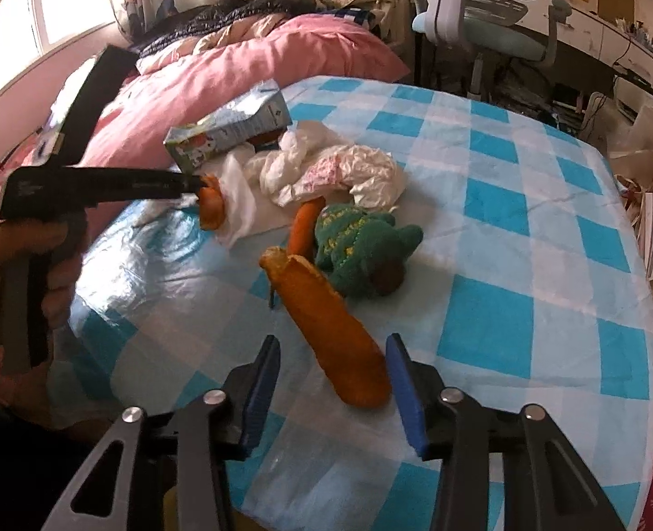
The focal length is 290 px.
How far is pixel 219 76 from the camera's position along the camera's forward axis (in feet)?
1.171

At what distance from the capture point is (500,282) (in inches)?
6.04

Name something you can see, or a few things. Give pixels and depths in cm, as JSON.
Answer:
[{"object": "green knitted toy", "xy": [357, 244], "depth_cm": 15.1}, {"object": "tabletop", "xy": [496, 313], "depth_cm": 14.1}, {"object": "small orange peel", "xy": [211, 202], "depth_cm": 19.5}, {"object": "carton", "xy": [229, 132], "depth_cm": 23.6}, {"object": "long orange peel", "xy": [324, 328], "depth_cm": 12.6}]

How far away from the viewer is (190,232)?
206 mm

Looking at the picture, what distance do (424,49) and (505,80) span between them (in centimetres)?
46.9

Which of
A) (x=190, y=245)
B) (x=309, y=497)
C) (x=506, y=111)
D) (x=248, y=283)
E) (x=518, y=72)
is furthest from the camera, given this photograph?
(x=518, y=72)

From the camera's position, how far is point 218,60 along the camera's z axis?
16.50 inches

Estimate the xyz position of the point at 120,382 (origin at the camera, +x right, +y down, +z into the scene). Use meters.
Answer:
(-0.128, 0.071, 0.132)

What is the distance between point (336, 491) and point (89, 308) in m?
0.215

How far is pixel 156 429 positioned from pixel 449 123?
367 millimetres

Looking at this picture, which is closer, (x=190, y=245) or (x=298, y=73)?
(x=190, y=245)

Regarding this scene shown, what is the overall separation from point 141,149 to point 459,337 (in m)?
0.356

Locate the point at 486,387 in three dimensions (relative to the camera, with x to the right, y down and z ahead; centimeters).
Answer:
(7.9, 6.0, 11.6)

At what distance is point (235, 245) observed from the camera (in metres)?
0.193

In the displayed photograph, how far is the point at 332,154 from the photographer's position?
20.5cm

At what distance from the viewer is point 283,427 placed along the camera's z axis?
4.57 inches

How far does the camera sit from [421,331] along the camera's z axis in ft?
0.463

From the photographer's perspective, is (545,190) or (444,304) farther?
(545,190)
